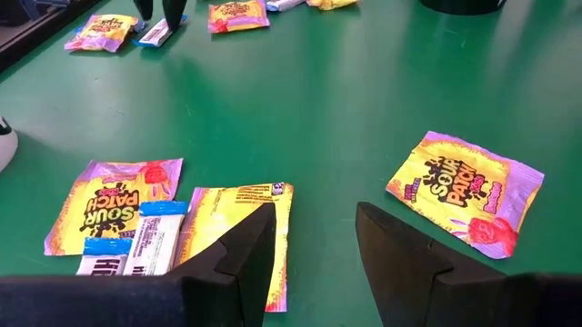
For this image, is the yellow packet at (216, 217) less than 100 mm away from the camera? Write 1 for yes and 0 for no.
0
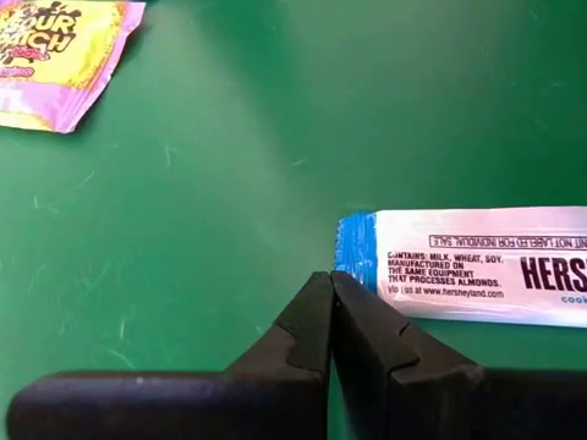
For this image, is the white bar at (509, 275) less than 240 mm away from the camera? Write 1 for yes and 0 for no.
1
